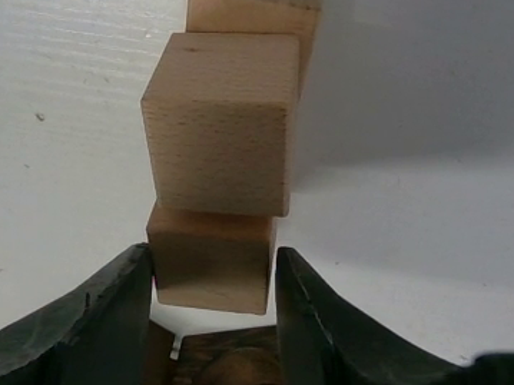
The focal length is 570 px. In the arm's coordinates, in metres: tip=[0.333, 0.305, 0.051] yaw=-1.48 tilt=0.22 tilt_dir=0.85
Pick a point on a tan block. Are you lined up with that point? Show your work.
Tan block: pixel (211, 268)
Spot straight below the gripper: (212, 260)
Gap right in the image ≈ 0.002 m
Gap up in the image ≈ 0.007 m
Image right, in the arm's axes = (cos(yaw), sin(yaw)) = (cos(-1.48), sin(-1.48)) = (0.091, -0.996)
Image up, in the arm's axes = (-sin(yaw), cos(yaw)) = (0.996, 0.091)
Move = gap right * image right + gap up * image up = 0.002 * (0.091, -0.996) + 0.007 * (0.996, 0.091) = (0.007, -0.001) m
Goal = tip + move = (0.333, 0.305) + (0.007, -0.001) = (0.340, 0.304) m
Length of the move = sqrt(0.007^2 + (-0.001)^2) = 0.007 m
Lined up (within 0.02 m)? 0.007 < 0.02, so yes
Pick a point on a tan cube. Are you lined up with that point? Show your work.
Tan cube: pixel (221, 122)
Spot straight below the gripper: (212, 260)
Gap right in the image ≈ 0.006 m
Gap up in the image ≈ 0.050 m
Image right, in the arm's axes = (cos(yaw), sin(yaw)) = (cos(-1.48), sin(-1.48)) = (0.091, -0.996)
Image up, in the arm's axes = (-sin(yaw), cos(yaw)) = (0.996, 0.091)
Move = gap right * image right + gap up * image up = 0.006 * (0.091, -0.996) + 0.050 * (0.996, 0.091) = (0.050, -0.001) m
Goal = tip + move = (0.333, 0.305) + (0.050, -0.001) = (0.383, 0.304) m
Length of the move = sqrt(0.050^2 + (-0.001)^2) = 0.050 m
Lined up (within 0.02 m)? 0.050 >= 0.02, so no
